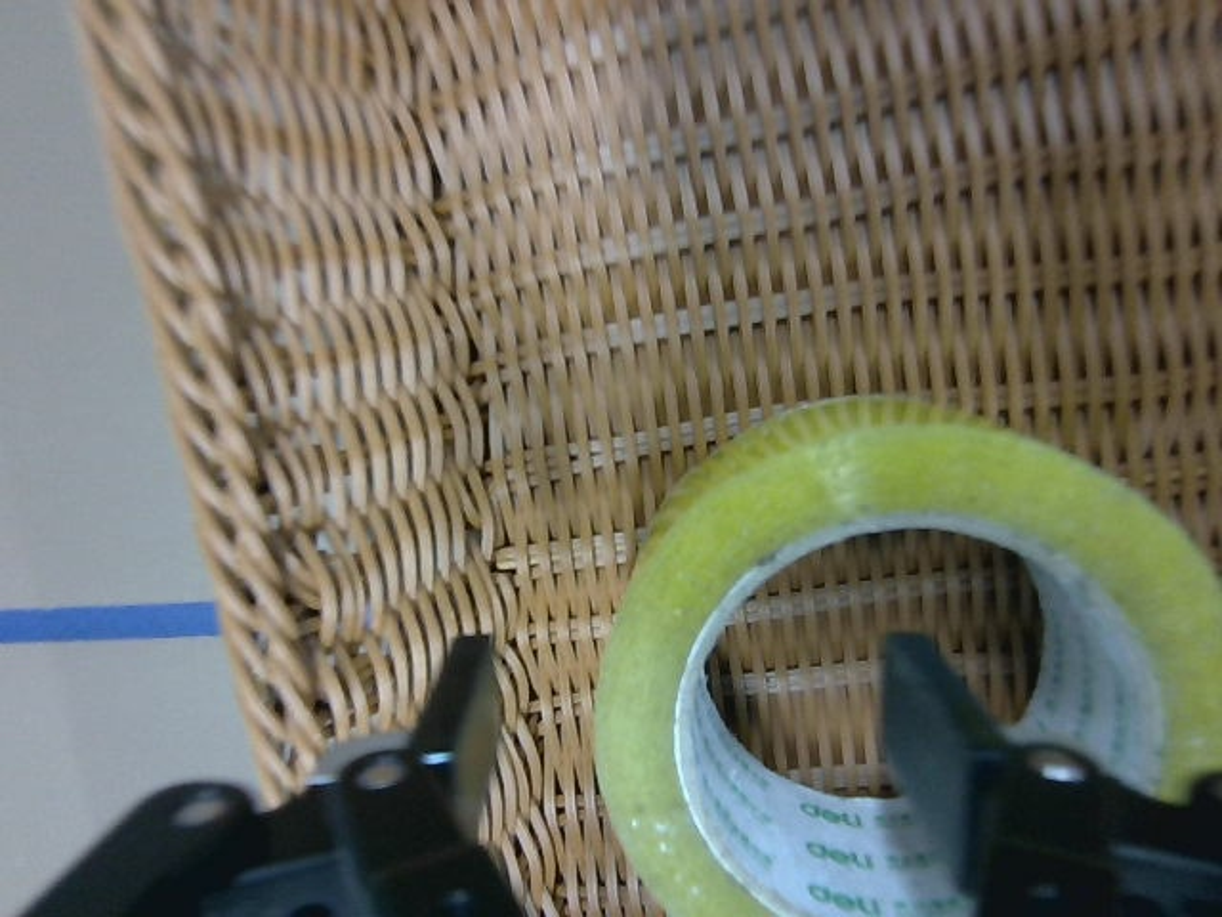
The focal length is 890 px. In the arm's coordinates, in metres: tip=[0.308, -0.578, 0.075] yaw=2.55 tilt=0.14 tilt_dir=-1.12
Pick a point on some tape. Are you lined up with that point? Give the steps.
Tape: pixel (722, 839)
Going straight down, the gripper lands at: (691, 672)
Offset right in the picture ≈ 0.006 m
Offset up in the picture ≈ -0.030 m
Picture right, in the arm's axes = (cos(yaw), sin(yaw)) = (cos(2.55), sin(2.55)) = (-0.830, 0.558)
Picture up, in the arm's axes = (-sin(yaw), cos(yaw)) = (-0.558, -0.830)
Move = offset right · picture right + offset up · picture up = 0.006 · (-0.830, 0.558) + (-0.030) · (-0.558, -0.830) = (0.012, 0.028) m
Target = tip + move = (0.308, -0.578) + (0.012, 0.028) = (0.320, -0.550) m
Length of the move = √(0.012² + 0.028²) = 0.030 m
Lined up (within 0.02 m)? 0.030 ≥ 0.02, so no
